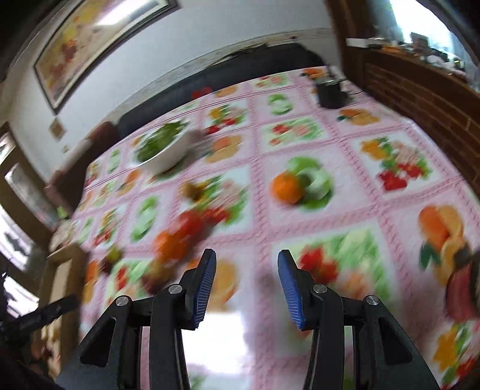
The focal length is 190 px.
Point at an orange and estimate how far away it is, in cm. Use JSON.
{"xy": [285, 187], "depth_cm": 17.8}
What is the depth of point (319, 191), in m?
0.189
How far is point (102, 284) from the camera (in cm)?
20.6
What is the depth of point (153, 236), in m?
0.233
